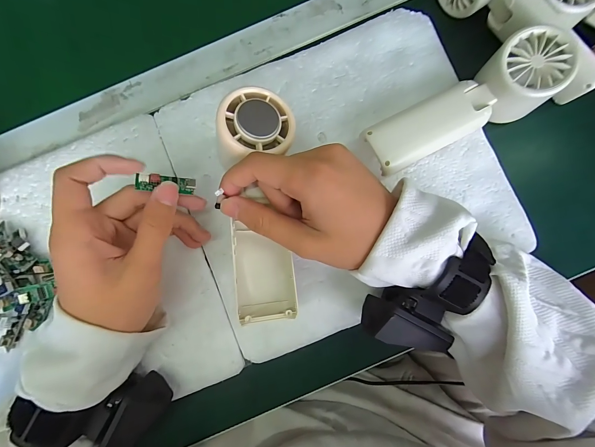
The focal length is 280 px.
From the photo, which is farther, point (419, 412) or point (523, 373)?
point (419, 412)

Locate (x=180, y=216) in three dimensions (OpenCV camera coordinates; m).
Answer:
(-0.094, -0.006, 0.230)

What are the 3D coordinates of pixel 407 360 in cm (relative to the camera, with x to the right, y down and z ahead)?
(13.2, 16.4, 33.9)

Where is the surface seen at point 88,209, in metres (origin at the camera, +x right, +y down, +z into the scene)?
(-0.136, -0.009, 0.187)

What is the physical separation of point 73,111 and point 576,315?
458 mm

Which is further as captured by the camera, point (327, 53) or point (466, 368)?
point (327, 53)

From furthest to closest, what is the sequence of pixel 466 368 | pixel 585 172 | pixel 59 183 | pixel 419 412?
pixel 419 412 → pixel 585 172 → pixel 466 368 → pixel 59 183

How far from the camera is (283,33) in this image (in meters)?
0.279

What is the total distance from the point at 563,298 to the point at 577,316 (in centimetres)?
1.3

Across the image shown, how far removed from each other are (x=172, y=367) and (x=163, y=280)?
2.93 inches

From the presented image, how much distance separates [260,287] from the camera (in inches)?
8.19

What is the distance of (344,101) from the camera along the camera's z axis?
26.2 centimetres

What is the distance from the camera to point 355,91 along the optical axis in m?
0.263

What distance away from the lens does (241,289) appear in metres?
0.204

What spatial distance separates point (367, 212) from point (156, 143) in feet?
0.683

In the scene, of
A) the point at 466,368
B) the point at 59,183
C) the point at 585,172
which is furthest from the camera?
the point at 585,172

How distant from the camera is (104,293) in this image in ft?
0.596

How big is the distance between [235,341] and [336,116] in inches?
8.61

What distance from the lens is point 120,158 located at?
0.642ft

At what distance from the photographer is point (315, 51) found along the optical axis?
26.8 centimetres

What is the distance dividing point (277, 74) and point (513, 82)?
0.628 ft

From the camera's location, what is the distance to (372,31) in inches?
10.39

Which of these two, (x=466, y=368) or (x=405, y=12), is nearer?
(x=466, y=368)
